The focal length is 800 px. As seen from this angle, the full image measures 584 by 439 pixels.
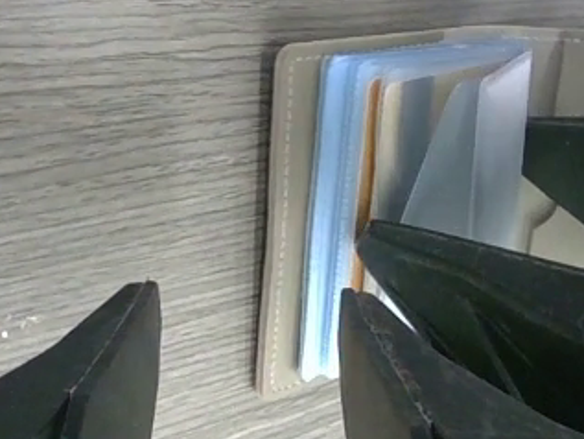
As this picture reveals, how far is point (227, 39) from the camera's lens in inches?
7.48

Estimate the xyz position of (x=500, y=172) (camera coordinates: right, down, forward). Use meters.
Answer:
(0.059, -0.014, 0.230)

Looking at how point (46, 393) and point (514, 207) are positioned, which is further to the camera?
point (514, 207)

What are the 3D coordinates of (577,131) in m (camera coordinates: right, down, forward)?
(0.080, -0.025, 0.226)

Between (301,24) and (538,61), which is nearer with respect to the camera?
(301,24)

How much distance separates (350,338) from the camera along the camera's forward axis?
4.90 inches

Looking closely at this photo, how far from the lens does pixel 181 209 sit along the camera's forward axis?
0.20m

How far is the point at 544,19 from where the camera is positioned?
253 mm

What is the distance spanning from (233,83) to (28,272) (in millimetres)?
66

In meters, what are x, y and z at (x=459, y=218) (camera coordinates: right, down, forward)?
(0.046, 0.000, 0.221)

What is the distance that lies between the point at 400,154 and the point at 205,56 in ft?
0.20

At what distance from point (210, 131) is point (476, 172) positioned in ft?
0.24

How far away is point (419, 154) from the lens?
217 millimetres

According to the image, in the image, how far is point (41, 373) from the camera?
9.6 centimetres

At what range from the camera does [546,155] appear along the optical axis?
0.24 metres

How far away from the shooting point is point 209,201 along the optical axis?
203mm

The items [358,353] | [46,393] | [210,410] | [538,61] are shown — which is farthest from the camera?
[538,61]

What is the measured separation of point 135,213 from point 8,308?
37mm

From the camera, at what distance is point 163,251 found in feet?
0.66

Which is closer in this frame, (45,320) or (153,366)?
(153,366)

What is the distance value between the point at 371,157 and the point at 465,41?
48mm

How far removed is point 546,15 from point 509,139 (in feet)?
0.17

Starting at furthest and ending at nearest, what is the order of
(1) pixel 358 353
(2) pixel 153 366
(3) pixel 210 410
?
1. (3) pixel 210 410
2. (2) pixel 153 366
3. (1) pixel 358 353
